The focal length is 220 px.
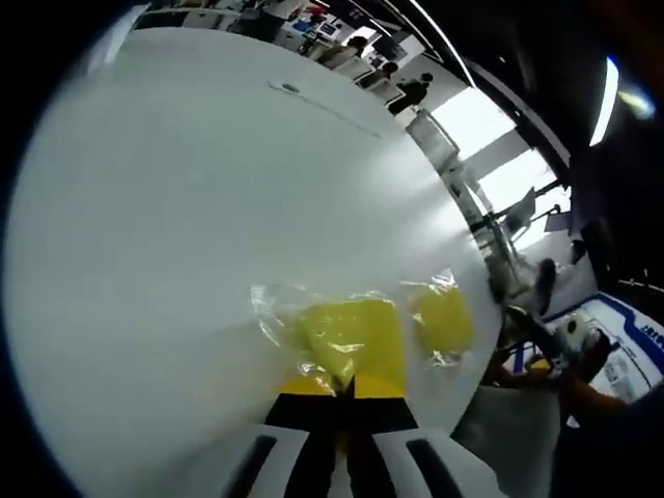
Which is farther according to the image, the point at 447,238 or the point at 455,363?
the point at 447,238

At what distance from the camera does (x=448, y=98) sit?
326.7 cm

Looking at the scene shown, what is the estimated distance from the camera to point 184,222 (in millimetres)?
111

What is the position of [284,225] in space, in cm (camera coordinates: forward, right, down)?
(16.6, -4.5, -3.3)

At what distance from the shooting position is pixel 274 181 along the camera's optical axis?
0.18 meters

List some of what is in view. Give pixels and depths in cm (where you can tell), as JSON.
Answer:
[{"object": "clear plastic bag", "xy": [275, 311]}, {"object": "white table", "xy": [187, 208], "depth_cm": 11.5}, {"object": "yellow block", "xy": [353, 337], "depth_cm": 10.7}]

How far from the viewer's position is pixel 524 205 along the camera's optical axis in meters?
0.66

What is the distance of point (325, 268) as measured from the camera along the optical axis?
17.6 cm

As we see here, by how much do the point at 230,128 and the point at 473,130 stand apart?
4.87m

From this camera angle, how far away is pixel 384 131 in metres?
0.50

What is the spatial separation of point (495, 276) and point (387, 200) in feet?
1.93

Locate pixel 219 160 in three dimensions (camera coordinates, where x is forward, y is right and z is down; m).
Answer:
(0.145, -0.102, -0.089)

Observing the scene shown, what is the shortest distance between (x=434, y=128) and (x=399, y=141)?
80.3 centimetres

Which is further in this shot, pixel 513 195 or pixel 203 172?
pixel 513 195

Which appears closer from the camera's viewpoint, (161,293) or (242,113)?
(161,293)

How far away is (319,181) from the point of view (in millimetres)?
217

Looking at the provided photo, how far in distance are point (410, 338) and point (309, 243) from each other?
5.47 inches

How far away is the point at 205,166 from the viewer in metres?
0.13
